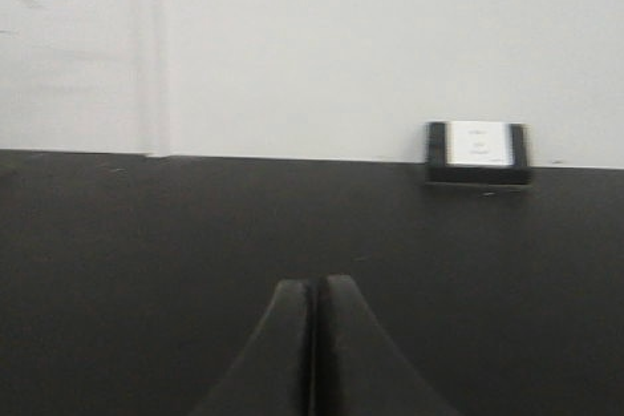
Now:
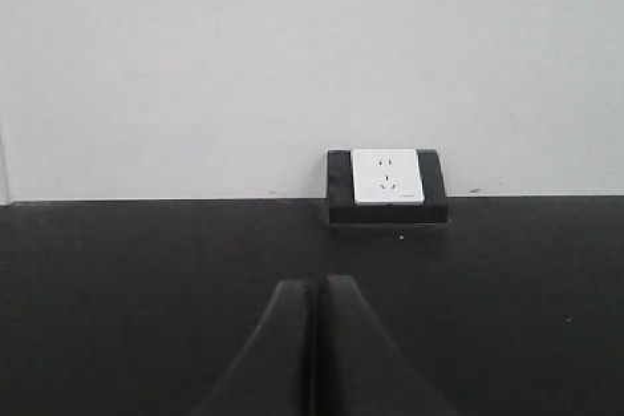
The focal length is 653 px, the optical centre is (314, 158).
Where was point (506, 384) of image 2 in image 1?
[569, 293]
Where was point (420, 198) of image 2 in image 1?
[506, 163]
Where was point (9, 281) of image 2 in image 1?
[178, 207]
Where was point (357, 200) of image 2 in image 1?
[451, 162]
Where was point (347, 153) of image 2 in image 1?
[444, 124]
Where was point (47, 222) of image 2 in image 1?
[198, 170]
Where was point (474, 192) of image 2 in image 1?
[556, 163]
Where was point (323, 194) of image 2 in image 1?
[422, 159]
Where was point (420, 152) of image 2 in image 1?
[508, 125]
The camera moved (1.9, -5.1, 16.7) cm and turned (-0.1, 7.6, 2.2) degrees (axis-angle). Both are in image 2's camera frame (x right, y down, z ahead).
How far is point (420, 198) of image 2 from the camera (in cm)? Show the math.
In image 1: (506, 163)
Lens distortion: small
With the camera's turn undone = (506, 163) rotated by (0.1, -7.6, -2.2) degrees = (415, 156)
Disparity in y = 156 - 198 = -42 px
Pixels from centre = 156 - 158 = -2 px
Depth = (focal length * move down - pixels from centre * move ahead) / disparity = (653 * (-5.1) - (-2) * 16.7) / (-42) = (-3330.3 - (-33.4)) / (-42) = -3296.9 / (-42) = 78.5 cm
